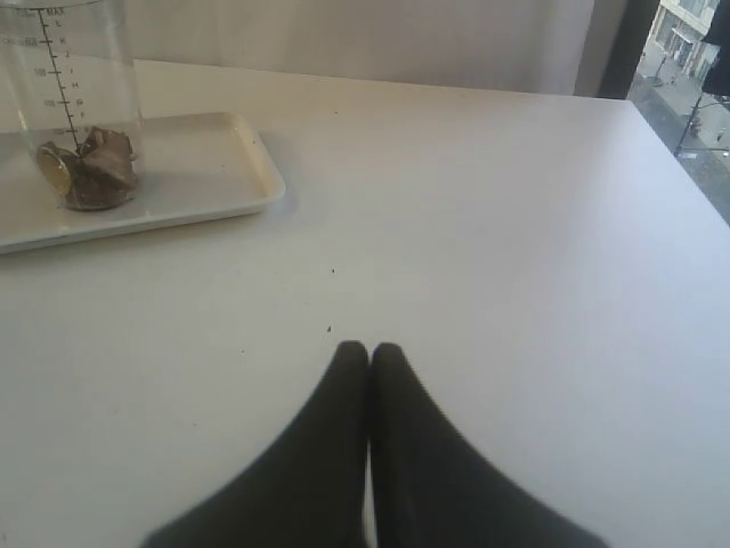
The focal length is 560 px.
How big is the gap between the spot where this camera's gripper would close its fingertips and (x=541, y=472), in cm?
20.6

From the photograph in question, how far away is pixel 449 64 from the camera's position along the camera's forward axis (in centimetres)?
71.1

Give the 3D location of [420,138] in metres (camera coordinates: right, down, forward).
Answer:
(0.060, -0.118, 0.599)

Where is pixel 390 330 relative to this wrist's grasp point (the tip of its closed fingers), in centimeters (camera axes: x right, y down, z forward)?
(1.6, 1.9, 24.3)

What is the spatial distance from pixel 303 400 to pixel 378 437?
0.225 m

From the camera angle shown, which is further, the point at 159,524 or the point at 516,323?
the point at 516,323

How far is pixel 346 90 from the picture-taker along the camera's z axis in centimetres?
69.7

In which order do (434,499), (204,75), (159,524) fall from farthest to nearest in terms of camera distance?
(204,75), (159,524), (434,499)

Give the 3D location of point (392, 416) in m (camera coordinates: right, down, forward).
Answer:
(0.004, 0.026, 0.086)

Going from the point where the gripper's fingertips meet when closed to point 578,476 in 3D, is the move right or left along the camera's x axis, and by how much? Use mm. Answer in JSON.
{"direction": "right", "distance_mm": 108}

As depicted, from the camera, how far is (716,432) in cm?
31.6

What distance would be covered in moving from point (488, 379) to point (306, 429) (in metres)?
0.271

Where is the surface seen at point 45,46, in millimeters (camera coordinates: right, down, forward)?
(-205, -131, 365)

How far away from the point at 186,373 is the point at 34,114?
0.736 feet

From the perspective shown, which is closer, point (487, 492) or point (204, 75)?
point (487, 492)

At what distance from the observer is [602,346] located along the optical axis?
364 millimetres

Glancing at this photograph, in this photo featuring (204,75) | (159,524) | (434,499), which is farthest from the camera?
(204,75)

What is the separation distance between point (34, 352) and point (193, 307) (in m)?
0.091

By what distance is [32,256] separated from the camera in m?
0.397

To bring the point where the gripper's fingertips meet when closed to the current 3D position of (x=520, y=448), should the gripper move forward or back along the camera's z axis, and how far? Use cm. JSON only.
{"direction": "forward", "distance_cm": 17.9}

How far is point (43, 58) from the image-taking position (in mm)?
372

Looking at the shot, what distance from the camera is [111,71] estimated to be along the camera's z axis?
1.321 ft

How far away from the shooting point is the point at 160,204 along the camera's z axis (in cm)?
45.9

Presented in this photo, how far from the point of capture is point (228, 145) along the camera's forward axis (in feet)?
1.808

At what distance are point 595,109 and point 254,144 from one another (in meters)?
0.432

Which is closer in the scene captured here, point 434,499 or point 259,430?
point 434,499

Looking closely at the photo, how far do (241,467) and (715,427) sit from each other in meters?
0.261
